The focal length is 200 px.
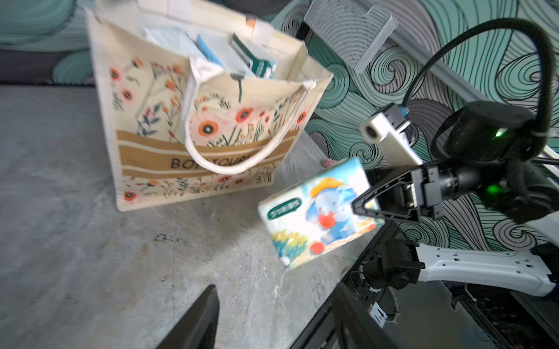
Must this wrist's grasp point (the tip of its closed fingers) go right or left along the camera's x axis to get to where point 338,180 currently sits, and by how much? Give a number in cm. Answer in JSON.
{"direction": "right", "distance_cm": 8.0}

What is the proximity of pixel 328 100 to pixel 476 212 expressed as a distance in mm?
606

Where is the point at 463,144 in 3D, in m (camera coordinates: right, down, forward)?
(0.236, -0.040, 0.246)

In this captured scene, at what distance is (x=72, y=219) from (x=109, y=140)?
0.185 meters

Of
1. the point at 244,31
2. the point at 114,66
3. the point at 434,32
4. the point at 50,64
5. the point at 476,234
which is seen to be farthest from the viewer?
the point at 476,234

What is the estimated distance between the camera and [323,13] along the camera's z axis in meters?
0.686

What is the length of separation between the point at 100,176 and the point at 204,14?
344 millimetres

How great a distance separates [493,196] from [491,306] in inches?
24.18

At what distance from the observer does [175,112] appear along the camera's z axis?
25.2 cm

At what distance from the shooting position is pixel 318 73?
388mm

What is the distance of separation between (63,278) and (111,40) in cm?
32.2

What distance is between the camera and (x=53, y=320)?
0.859ft

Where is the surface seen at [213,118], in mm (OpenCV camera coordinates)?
(-86, -77, 270)

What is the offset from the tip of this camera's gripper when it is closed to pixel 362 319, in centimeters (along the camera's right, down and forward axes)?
(3.1, -0.4, -2.6)

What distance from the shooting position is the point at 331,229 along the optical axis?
257 millimetres

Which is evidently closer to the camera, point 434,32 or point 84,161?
point 84,161

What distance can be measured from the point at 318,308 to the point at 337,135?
620 mm

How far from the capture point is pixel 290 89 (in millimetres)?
296

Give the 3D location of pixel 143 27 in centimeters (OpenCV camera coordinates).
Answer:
(-18.0, -19.2, 26.5)

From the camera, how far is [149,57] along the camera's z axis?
0.195m

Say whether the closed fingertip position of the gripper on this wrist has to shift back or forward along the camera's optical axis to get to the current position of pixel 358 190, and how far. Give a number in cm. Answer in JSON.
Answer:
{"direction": "forward", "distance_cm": 15.7}

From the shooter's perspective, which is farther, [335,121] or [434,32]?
[335,121]

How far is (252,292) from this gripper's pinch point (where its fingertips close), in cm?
34.0

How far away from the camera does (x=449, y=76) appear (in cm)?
55.7

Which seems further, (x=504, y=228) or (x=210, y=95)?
(x=504, y=228)

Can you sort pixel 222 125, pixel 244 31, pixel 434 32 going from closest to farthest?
pixel 222 125 → pixel 244 31 → pixel 434 32

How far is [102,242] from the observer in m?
0.330
